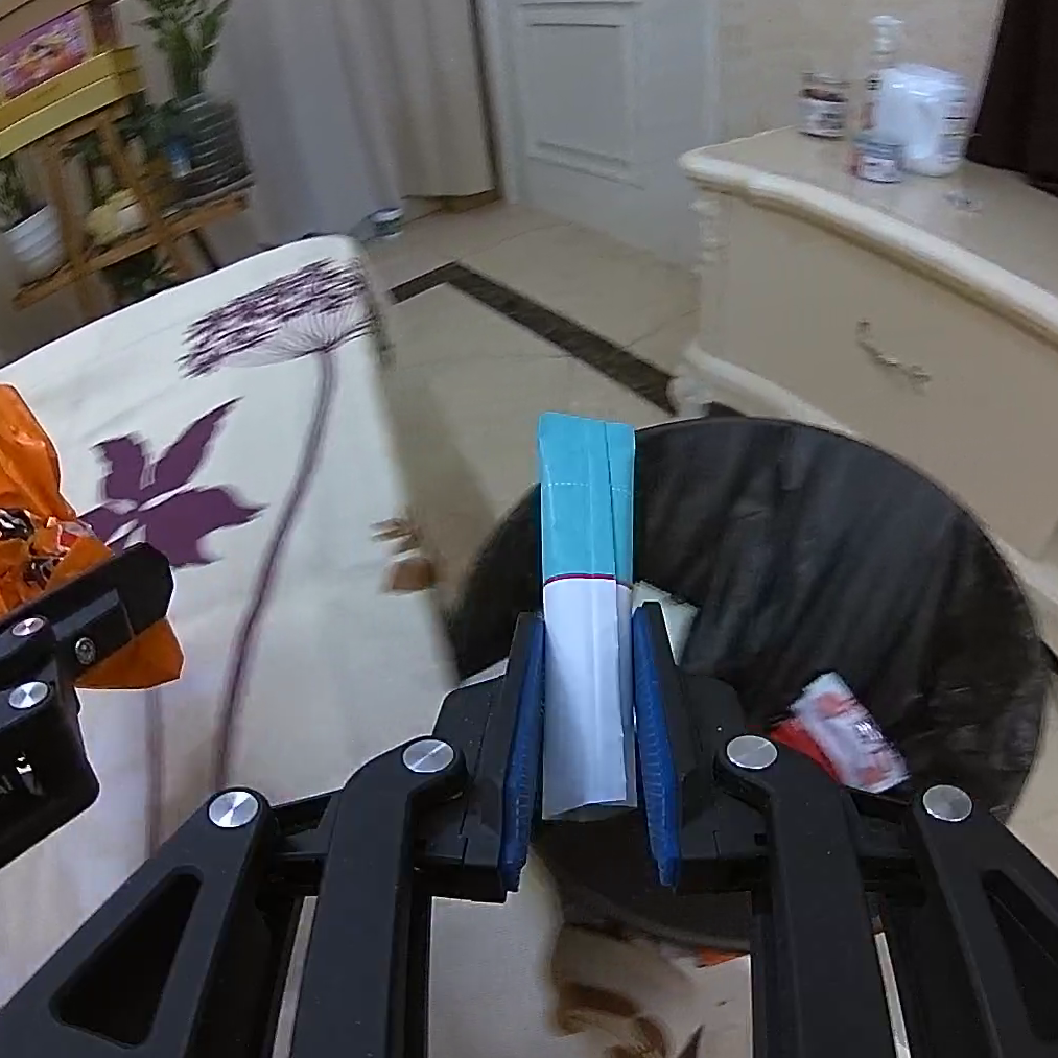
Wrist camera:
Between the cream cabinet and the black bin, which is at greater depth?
the cream cabinet
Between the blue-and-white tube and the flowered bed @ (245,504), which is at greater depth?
the flowered bed
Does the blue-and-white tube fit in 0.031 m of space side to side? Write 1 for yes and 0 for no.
1
